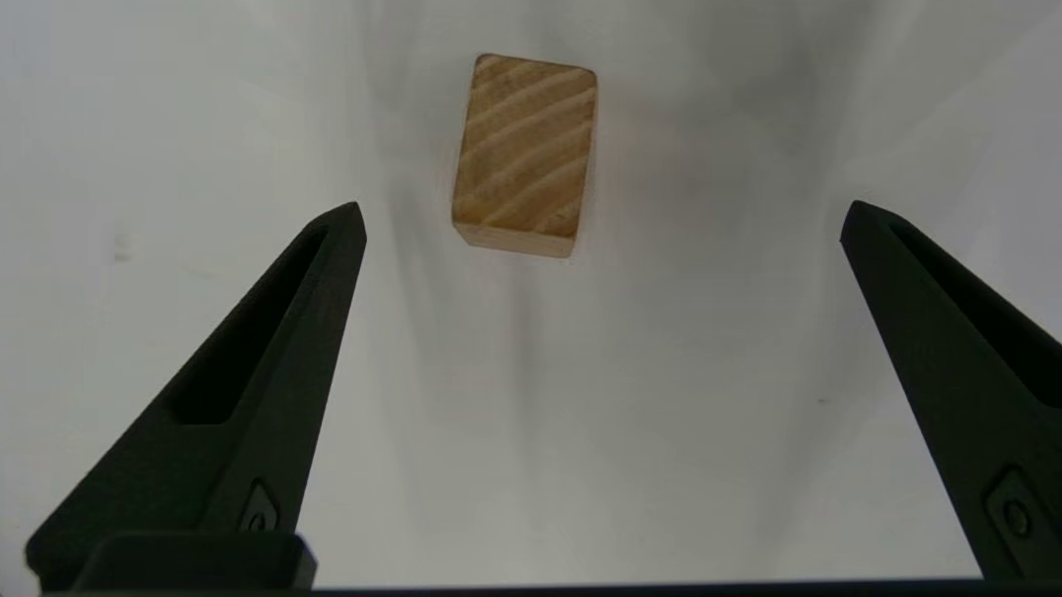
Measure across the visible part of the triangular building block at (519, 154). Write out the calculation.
True span ≈ 2.6 cm
Opposite edges: (460, 146), (589, 165)
Span in the image = √((589 - 460)² + (165 - 146)²) = 130 px
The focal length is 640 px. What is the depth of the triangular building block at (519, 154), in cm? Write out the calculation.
Depth = focal length · true span / span in the image = 640 · 2.6 / 130 = 12.8 cm
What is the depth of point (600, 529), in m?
0.230
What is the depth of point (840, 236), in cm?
14.6
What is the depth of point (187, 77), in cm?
13.8
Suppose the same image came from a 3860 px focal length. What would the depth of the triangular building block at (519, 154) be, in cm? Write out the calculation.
Depth = focal length · true span / span in the image = 3860 · 2.6 / 130 = 77.2 cm
